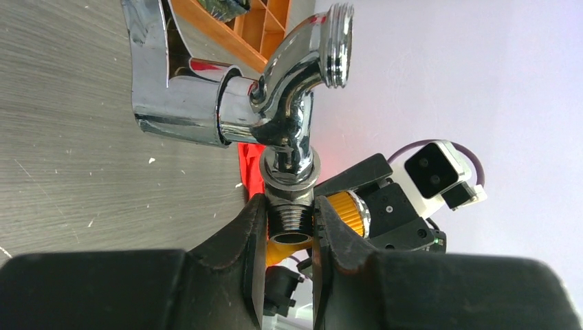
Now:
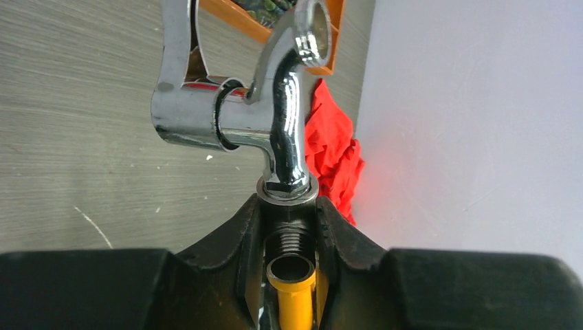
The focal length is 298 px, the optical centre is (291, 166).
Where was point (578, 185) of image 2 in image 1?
[486, 180]
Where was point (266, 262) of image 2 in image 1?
moved
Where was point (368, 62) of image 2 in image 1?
hidden
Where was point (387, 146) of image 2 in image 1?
[328, 146]
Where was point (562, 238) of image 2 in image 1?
[476, 226]
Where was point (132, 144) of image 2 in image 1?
[56, 146]
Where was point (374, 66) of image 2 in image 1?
hidden
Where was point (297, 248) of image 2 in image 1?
moved
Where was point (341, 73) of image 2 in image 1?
hidden
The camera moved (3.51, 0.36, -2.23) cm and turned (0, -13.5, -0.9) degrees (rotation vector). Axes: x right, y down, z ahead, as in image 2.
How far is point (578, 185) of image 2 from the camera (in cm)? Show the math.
Same point in image 1: (486, 180)
Lens distortion: small
Corrected for the turn = (486, 180) rotated by (0, 13.5, 0.9) degrees = (607, 187)
Shift in x = 607 - 578 = 29 px
Pixels from centre = 607 - 291 = 316 px
Depth = (focal length * move right - pixels from centre * move ahead) / shift = (298 * 3.51 - 316 * (-2.23)) / 29 = (1045.98 - (-704.68)) / 29 = 1750.66 / 29 = 60.4 cm
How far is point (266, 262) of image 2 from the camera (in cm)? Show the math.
Same point in image 1: it moved, so can't triangulate
Depth by eye ≈ 12.5 cm
